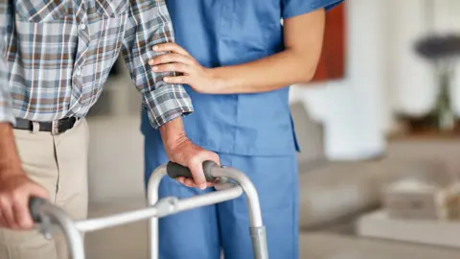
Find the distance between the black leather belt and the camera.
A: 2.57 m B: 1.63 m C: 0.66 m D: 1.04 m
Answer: A: 2.57 m
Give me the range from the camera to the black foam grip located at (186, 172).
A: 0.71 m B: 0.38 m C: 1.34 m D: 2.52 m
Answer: D: 2.52 m
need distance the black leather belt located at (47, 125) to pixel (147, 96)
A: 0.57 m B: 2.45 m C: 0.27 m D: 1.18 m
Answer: C: 0.27 m
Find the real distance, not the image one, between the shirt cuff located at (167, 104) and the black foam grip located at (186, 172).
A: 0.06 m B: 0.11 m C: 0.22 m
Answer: C: 0.22 m
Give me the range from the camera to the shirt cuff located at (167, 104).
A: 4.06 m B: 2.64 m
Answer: B: 2.64 m
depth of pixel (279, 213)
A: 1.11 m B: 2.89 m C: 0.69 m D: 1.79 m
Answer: B: 2.89 m
